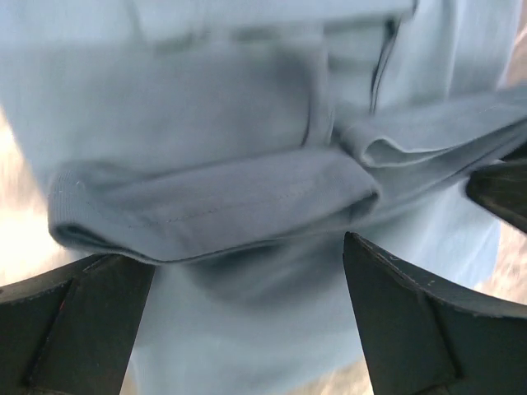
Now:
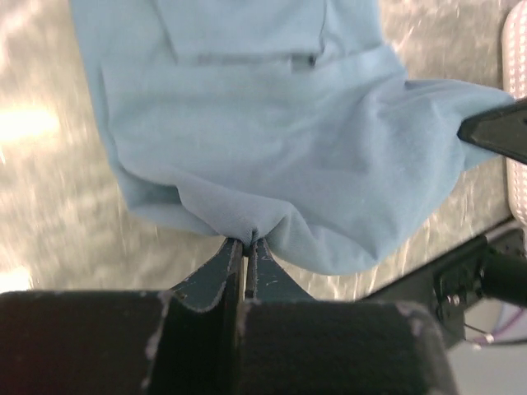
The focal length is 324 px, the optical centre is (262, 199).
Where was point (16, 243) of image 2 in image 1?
out of view
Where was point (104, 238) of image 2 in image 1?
out of view
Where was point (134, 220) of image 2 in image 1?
out of view
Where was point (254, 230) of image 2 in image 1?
moved
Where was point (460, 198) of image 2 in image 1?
out of view
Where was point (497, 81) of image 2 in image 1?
out of view
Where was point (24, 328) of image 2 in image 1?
on the gripper
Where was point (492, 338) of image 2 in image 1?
out of view
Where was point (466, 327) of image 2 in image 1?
out of view
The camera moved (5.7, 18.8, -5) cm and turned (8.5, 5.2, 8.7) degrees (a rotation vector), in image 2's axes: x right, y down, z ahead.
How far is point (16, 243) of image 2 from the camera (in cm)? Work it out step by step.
Same point in image 1: out of view, so can't triangulate
Depth by eye ≈ 19.6 cm
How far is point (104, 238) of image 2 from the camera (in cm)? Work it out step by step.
Same point in image 1: out of view, so can't triangulate
Depth by eye ≈ 21.9 cm
